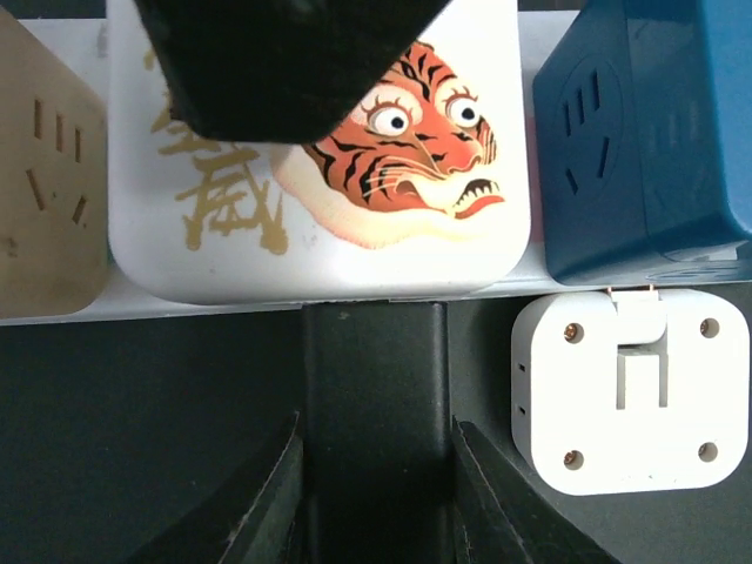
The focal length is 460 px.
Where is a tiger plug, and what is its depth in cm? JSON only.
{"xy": [411, 165], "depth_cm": 6.0}
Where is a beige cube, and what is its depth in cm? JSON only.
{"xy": [41, 176], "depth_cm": 8.7}
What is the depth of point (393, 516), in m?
0.079
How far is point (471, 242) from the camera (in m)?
0.061
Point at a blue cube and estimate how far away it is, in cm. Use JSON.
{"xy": [646, 141], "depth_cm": 7.8}
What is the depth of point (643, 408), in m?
0.130
